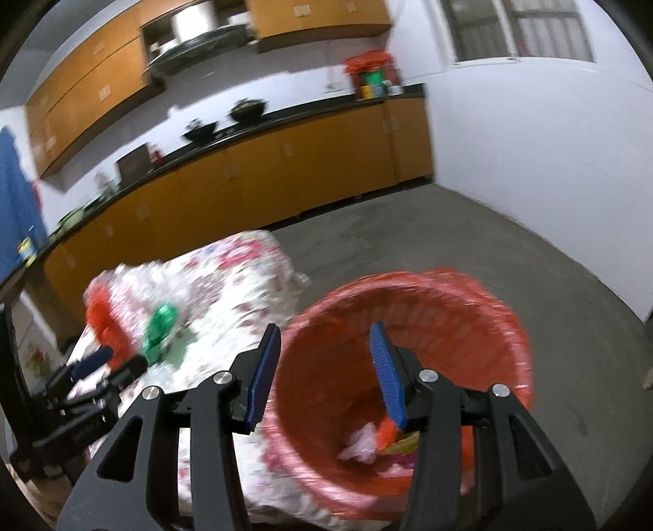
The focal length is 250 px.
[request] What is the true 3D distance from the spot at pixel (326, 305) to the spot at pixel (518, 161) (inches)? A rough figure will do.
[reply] 56 in.
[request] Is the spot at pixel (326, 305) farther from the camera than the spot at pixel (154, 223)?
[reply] No.
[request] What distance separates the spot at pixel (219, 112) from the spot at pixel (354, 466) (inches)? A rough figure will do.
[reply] 93 in.
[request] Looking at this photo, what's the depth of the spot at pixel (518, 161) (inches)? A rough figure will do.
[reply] 39 in.
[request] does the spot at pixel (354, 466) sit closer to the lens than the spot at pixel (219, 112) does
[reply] Yes.
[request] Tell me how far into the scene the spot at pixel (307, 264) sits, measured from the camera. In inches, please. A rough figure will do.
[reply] 54 in.
